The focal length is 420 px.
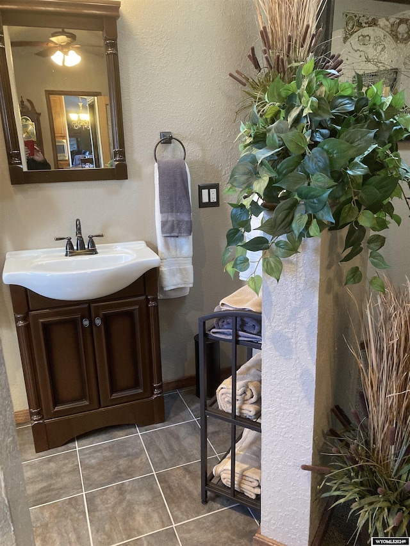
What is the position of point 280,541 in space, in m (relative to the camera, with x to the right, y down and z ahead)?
(0.24, 0.87, 1.36)

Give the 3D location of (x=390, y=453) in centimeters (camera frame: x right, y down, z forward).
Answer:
(52, 51, 118)

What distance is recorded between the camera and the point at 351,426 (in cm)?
133

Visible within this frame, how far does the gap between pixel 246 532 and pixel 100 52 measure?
2.10 meters

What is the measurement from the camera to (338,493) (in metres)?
1.19

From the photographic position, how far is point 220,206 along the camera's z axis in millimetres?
2348

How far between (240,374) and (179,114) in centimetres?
136

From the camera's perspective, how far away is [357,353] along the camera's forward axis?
1452mm

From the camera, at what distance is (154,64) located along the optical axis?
2.04 metres

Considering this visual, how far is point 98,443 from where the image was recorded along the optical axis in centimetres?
202

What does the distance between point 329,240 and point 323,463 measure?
71cm

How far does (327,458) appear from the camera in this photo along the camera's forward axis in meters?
1.33

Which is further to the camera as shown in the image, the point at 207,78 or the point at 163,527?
the point at 207,78

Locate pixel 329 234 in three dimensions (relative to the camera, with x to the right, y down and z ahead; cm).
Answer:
(34, -10, 113)

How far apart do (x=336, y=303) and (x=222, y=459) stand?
889 mm

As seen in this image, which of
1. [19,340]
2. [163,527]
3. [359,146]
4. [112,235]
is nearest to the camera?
[359,146]

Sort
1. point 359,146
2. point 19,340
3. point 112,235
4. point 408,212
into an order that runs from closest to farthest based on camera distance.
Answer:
point 359,146 → point 19,340 → point 112,235 → point 408,212

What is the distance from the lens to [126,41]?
6.46 feet

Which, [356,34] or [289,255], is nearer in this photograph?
[289,255]

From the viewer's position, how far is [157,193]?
6.82 ft

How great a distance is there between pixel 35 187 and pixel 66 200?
0.15 metres

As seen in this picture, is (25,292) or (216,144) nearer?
(25,292)

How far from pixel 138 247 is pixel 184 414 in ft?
3.03
